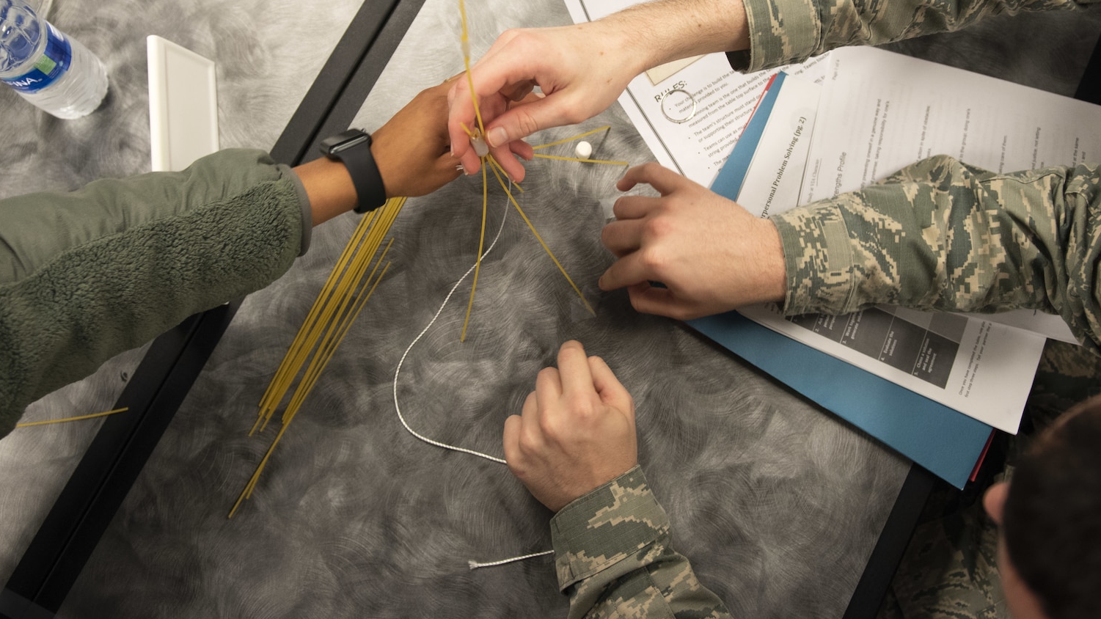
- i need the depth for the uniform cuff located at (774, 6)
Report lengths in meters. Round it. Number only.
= 0.54
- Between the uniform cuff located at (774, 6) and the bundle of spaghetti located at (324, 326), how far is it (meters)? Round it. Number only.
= 0.38
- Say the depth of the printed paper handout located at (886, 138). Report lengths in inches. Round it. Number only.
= 24
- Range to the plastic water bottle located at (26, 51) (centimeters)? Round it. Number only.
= 55
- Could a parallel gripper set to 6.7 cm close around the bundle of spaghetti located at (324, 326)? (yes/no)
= Yes.
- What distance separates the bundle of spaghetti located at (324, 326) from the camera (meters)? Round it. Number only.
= 0.57
